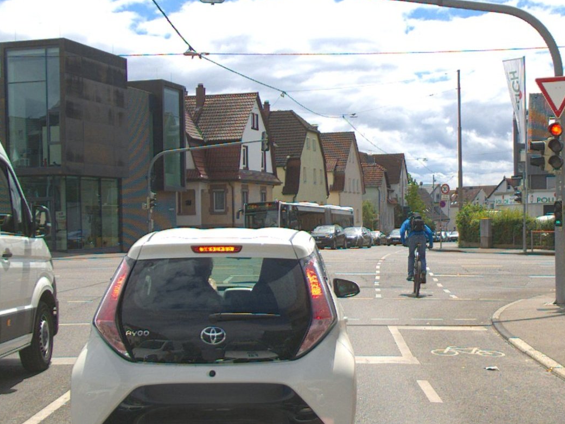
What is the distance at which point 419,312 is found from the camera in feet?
50.1

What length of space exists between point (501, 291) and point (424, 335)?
865 cm

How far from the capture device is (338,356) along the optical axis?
15.8ft

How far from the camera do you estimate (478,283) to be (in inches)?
909

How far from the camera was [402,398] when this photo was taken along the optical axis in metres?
7.75

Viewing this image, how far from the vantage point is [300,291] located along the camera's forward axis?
4941 millimetres

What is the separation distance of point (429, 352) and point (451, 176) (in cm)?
4238

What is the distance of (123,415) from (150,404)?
0.15 metres

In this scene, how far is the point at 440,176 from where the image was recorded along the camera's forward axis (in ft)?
170

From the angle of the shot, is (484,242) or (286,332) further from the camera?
(484,242)

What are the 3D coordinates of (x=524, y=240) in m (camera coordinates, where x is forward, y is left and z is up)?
(45.89, -12.84, -1.44)

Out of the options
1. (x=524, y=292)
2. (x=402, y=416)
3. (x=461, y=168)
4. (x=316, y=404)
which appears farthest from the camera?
(x=461, y=168)

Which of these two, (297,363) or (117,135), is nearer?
(297,363)

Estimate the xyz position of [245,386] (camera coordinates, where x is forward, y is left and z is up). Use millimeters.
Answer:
(4756, 198, -901)

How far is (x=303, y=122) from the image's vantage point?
79394mm

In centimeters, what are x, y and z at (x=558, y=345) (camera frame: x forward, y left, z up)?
(1066, -341, -157)

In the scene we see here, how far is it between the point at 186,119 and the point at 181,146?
10.2 meters

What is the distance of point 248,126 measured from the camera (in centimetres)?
6469

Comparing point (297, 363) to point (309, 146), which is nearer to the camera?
point (297, 363)

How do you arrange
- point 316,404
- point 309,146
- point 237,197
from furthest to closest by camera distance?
1. point 309,146
2. point 237,197
3. point 316,404

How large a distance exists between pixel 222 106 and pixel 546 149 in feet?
102

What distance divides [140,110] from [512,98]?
22115mm

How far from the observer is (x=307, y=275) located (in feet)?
16.5
